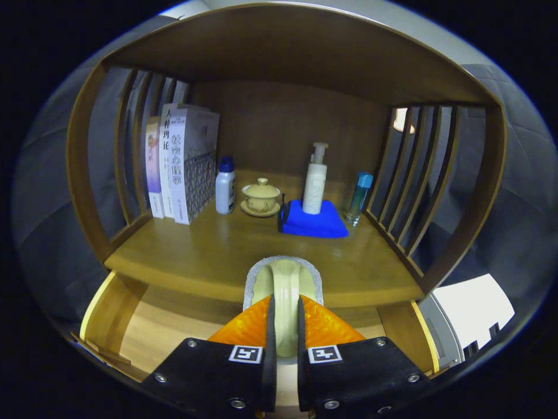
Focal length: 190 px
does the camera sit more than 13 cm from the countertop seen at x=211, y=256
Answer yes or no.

yes

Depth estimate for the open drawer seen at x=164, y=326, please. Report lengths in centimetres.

22.5 cm

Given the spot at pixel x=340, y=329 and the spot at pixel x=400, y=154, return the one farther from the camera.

the spot at pixel x=400, y=154

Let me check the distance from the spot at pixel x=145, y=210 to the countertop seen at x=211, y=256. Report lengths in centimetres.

19.9 cm

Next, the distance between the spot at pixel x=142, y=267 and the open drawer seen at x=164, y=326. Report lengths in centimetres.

13.4 cm

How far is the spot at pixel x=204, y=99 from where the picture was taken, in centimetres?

38.6 cm

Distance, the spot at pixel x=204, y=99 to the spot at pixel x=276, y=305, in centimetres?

52.1 cm

